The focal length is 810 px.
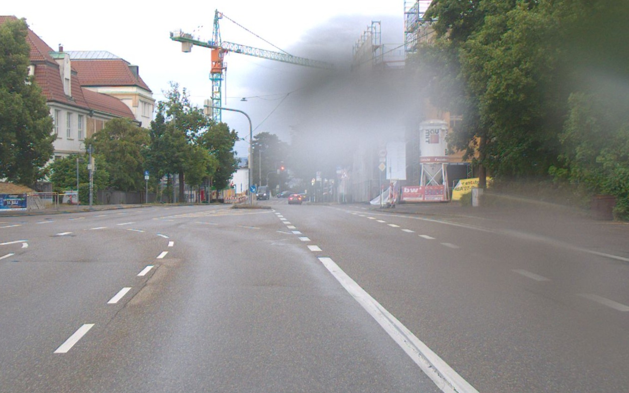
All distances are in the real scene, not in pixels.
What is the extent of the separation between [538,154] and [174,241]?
23811 mm

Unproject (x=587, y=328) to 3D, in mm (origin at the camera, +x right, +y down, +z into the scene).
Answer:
(2890, 1333, 8815)

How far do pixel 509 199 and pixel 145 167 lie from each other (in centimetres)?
3971

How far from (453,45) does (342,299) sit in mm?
35031

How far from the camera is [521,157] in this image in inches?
1598

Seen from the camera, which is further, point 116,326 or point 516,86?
point 516,86

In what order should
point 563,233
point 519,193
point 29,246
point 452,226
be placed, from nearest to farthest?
point 29,246, point 563,233, point 452,226, point 519,193

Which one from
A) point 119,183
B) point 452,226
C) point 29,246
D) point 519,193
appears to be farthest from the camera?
point 119,183

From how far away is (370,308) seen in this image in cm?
984

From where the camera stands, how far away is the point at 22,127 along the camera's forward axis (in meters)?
54.8

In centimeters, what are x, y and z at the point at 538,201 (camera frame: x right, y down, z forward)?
(1028, 21, 3787)

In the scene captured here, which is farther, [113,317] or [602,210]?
[602,210]

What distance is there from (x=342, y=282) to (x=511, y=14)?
81.2 ft

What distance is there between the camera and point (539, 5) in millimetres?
36105

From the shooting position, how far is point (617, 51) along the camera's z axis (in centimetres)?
3276

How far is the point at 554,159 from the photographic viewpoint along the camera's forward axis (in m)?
38.7

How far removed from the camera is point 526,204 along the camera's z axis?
40164 mm

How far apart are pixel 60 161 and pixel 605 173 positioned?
4439cm

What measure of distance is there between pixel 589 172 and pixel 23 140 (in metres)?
39.8

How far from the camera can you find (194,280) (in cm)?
1258

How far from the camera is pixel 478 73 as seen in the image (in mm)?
36390

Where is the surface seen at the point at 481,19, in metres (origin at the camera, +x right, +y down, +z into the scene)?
(8.20, -8.27, 40.03)

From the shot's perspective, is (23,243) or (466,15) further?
(466,15)
